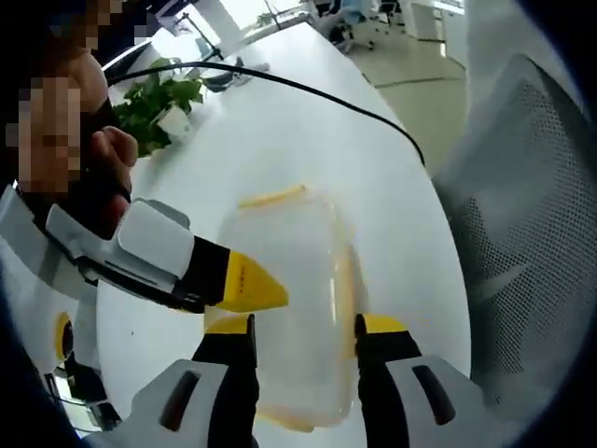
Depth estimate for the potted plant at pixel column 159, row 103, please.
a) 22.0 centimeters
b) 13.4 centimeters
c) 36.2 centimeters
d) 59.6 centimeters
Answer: c
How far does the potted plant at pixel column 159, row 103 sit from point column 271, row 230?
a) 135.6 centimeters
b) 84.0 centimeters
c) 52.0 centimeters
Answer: c
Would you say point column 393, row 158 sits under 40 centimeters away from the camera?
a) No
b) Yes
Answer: b
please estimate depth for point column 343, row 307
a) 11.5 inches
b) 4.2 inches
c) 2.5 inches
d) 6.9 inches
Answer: d
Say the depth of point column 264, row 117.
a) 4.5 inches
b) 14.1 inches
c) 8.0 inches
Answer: b
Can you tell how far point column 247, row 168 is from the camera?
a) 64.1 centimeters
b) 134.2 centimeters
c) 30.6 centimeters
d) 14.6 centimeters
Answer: c
